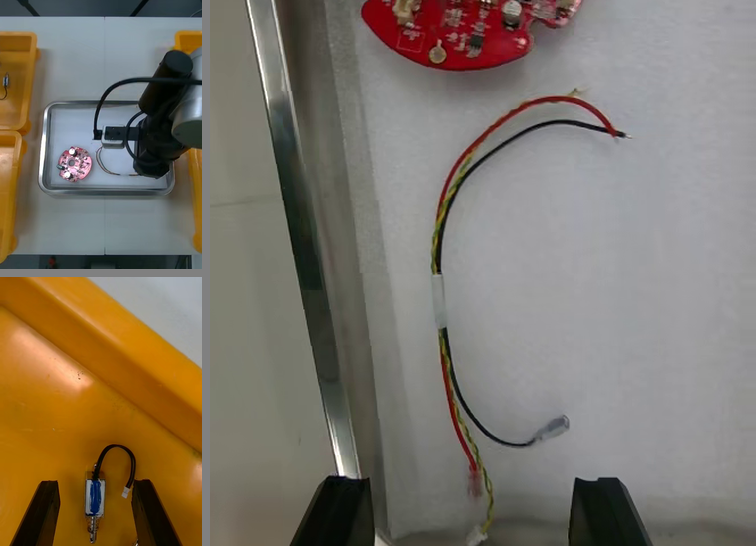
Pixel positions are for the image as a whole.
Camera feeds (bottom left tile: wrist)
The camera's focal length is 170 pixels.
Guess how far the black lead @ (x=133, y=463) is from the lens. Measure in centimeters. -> 13.4 cm
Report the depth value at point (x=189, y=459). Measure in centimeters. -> 13.9 cm
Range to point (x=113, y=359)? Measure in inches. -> 3.2 in
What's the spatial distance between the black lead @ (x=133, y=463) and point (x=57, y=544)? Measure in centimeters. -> 9.1 cm
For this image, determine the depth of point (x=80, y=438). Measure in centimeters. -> 13.3 cm
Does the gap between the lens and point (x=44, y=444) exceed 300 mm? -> no
